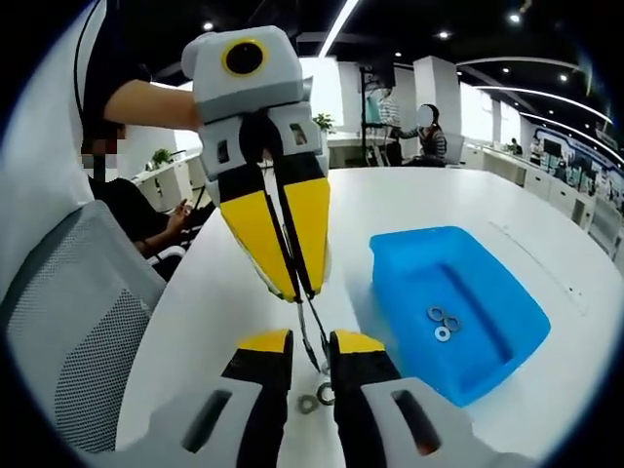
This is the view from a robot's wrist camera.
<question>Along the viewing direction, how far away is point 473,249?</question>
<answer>Point 473,249 has a depth from the camera of 17.3 centimeters.</answer>
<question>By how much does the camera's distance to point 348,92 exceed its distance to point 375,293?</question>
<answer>Point 348,92 is more remote from the camera than point 375,293 by 326.4 centimeters.</answer>
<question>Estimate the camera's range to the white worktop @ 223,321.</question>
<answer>The distance between the lens and the white worktop @ 223,321 is 17.8 centimeters.</answer>
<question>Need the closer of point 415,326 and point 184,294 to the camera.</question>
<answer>Of point 415,326 and point 184,294, the camera is closer to point 415,326.</answer>
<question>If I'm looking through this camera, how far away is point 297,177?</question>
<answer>The distance from the camera to point 297,177 comes out to 9.1 centimeters.</answer>
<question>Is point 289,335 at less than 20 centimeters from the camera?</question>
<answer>yep</answer>
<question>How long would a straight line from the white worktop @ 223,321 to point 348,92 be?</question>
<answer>Measured in 3D, the distance from the white worktop @ 223,321 to point 348,92 is 460.8 centimeters.</answer>
